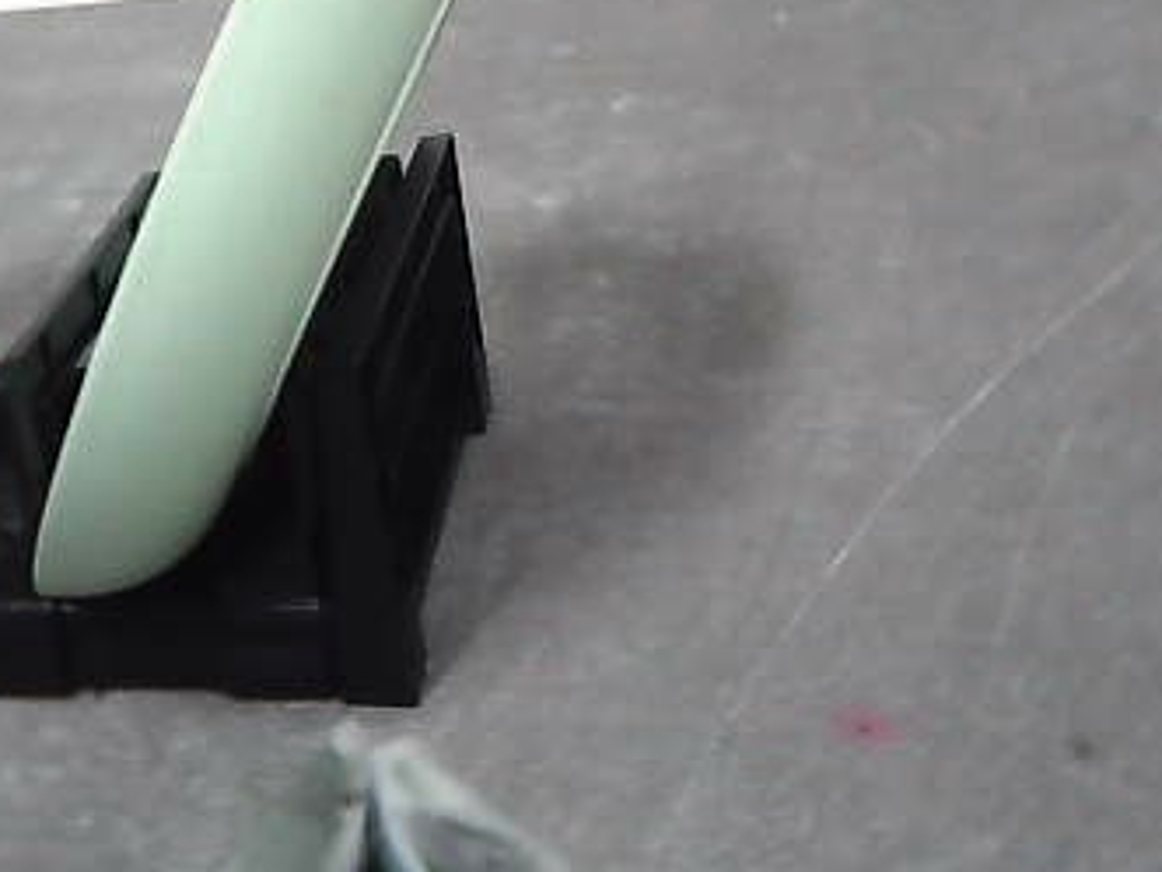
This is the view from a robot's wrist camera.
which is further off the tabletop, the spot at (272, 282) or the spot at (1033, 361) spot at (272, 282)
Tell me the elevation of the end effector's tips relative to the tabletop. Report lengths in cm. 12.2
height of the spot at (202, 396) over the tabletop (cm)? 9.2
